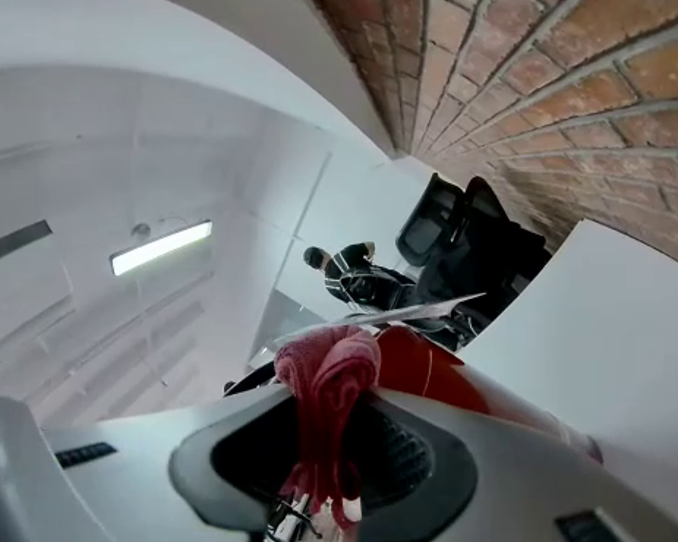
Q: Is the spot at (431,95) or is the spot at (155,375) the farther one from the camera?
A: It's the spot at (155,375).
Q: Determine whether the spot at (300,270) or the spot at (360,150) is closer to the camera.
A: The spot at (360,150).
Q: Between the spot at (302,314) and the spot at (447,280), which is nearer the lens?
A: The spot at (447,280) is nearer.
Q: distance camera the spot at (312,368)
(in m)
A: Roughly 0.09 metres from the viewpoint.
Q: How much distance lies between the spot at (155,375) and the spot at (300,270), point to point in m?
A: approx 2.91 metres
